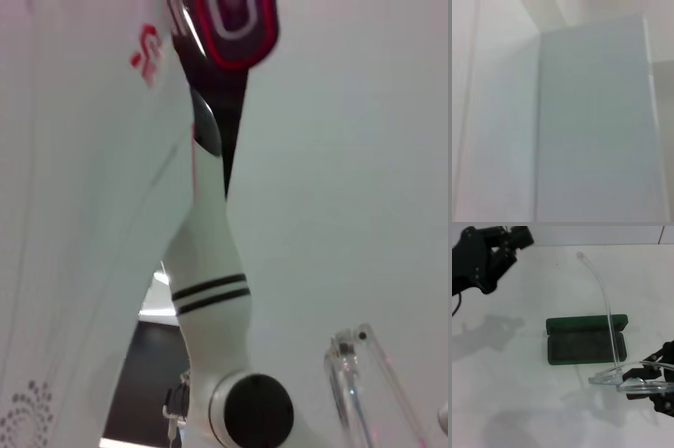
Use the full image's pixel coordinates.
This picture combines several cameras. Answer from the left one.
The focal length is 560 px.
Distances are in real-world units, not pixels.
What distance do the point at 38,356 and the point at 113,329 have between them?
2.65 inches

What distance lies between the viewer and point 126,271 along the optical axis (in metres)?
0.29

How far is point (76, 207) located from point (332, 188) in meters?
0.64

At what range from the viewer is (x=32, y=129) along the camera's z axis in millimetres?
197

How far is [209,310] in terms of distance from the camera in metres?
0.46

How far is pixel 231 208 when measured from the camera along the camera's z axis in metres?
0.84

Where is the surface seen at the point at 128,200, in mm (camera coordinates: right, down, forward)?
(-46, -11, 274)

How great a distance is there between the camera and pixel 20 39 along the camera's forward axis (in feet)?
0.62

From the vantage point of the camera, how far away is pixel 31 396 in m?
0.22

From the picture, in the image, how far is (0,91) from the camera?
0.18 meters

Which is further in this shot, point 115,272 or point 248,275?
point 248,275

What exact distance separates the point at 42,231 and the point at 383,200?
666mm

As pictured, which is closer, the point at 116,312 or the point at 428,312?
the point at 116,312

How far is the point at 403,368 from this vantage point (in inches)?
28.86

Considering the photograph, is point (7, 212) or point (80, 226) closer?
point (7, 212)

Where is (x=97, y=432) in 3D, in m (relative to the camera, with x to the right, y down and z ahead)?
(-0.063, 0.104, 0.286)

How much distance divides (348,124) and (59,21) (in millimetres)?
699
